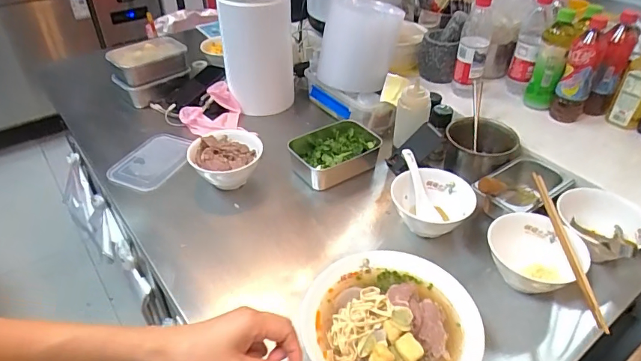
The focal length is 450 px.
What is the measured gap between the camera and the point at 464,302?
0.625m

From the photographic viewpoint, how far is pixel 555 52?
3.341 feet

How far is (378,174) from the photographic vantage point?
961 mm

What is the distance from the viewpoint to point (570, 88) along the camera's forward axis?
100.2 cm

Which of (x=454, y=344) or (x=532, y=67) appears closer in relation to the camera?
(x=454, y=344)

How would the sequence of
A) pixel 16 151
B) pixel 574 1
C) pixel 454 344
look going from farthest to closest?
pixel 16 151
pixel 574 1
pixel 454 344

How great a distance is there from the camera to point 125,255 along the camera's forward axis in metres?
1.035

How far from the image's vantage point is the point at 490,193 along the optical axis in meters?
0.811

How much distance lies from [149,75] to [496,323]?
976 millimetres

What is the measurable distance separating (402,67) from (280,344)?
38.82 inches

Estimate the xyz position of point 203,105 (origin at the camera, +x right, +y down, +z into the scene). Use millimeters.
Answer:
(-297, -189, 1140)

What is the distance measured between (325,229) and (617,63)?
76.1 cm

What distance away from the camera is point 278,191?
36.56 inches

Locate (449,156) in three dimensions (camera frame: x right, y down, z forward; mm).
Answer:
(285, -52, 993)

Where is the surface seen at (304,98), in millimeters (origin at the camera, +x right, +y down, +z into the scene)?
(-45, -230, 1261)

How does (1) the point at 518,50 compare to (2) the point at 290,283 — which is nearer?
(2) the point at 290,283

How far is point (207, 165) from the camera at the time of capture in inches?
33.89

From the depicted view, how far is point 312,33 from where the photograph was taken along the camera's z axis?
1.364 m

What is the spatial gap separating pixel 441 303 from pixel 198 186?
1.761 ft

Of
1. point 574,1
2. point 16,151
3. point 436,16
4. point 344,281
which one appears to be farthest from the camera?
point 16,151

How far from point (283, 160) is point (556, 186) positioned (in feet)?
1.778

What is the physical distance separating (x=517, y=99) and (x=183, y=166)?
2.612 ft
